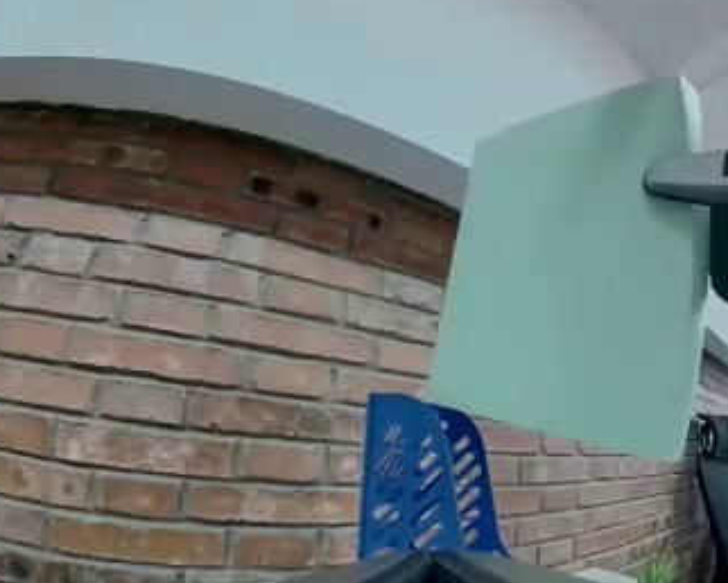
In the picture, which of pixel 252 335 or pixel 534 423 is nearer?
pixel 534 423

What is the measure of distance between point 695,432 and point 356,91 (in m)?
1.42

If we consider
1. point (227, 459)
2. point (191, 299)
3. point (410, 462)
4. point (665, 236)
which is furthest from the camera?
point (191, 299)

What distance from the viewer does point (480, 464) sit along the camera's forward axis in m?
0.31

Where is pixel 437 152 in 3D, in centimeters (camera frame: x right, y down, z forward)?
(10.3, -21.1, 51.0)

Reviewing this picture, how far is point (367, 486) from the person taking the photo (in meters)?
0.31

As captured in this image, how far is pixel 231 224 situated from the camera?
1.694 ft

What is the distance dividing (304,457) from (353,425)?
0.08m

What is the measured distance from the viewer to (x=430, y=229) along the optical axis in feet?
2.09

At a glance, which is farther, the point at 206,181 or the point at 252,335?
the point at 206,181

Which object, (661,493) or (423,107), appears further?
(661,493)

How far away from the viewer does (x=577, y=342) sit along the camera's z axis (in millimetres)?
226

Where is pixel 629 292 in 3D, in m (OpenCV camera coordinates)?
(0.189, -0.009, 0.205)

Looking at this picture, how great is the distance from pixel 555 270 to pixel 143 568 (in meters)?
0.56

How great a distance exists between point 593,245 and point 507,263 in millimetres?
80

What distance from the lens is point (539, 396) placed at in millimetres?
237

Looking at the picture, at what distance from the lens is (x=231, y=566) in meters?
0.34

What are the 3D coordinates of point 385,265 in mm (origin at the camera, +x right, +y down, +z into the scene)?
(34, -43, 575)

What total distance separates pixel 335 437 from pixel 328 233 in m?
0.31

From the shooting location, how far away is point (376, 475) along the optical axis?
30.9 cm

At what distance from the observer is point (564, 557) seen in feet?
1.55

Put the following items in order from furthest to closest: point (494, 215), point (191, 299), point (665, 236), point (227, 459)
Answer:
point (191, 299)
point (227, 459)
point (494, 215)
point (665, 236)

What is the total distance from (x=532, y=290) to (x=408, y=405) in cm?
16.0
